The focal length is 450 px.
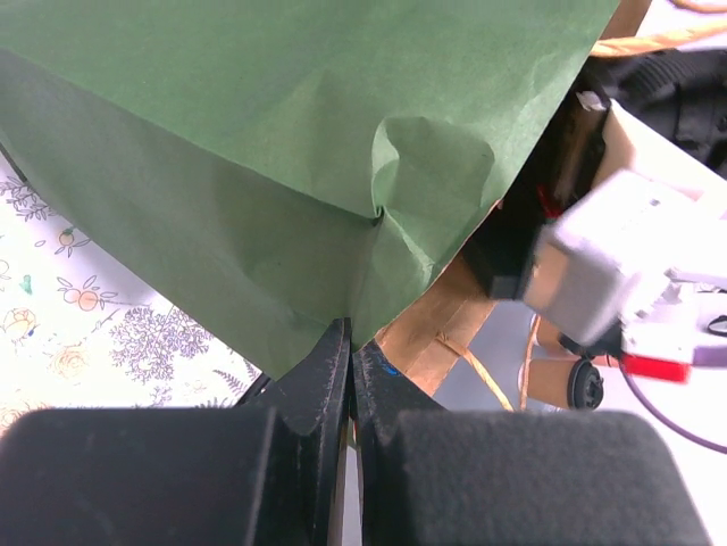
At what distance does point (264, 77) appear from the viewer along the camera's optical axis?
0.14 m

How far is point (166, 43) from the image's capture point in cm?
16.0

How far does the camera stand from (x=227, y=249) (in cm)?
15.5

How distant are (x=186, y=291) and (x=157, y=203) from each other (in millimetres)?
42

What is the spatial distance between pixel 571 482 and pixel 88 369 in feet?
1.07

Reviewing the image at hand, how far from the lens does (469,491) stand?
0.03 metres

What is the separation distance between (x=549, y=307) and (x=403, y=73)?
0.283 feet

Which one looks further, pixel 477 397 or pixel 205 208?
pixel 477 397

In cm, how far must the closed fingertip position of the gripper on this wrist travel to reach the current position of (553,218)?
9.9

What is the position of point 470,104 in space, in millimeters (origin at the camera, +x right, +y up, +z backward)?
(31, 47, -119)

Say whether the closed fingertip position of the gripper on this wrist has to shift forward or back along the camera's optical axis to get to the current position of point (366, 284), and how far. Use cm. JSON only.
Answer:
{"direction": "back", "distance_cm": 2.6}

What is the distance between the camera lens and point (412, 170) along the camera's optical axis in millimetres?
121

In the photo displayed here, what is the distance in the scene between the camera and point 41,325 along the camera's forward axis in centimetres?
27.3

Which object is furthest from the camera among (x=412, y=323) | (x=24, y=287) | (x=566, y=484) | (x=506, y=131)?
(x=24, y=287)

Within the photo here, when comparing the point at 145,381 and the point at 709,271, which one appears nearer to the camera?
the point at 709,271

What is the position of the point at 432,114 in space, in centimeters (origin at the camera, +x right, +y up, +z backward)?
(2.1, 4.4, -11.9)

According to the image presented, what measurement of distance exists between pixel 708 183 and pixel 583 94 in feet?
0.16

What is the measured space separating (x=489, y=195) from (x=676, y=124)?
4.49 inches

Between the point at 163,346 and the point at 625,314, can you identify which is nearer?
the point at 625,314

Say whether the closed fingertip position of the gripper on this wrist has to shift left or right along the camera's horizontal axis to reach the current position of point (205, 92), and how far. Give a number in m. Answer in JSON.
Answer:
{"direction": "left", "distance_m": 0.048}

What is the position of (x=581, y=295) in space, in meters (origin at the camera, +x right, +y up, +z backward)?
(0.068, -0.005, -0.132)

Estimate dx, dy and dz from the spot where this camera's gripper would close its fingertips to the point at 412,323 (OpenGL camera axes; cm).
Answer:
(2.8, -0.3, -5.7)

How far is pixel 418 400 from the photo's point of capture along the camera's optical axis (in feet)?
0.27

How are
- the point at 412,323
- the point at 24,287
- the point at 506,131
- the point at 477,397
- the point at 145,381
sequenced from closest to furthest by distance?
the point at 506,131, the point at 412,323, the point at 24,287, the point at 145,381, the point at 477,397

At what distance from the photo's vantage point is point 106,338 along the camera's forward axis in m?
0.30

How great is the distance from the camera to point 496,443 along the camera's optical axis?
0.03 metres

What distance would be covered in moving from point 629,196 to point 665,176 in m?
0.02
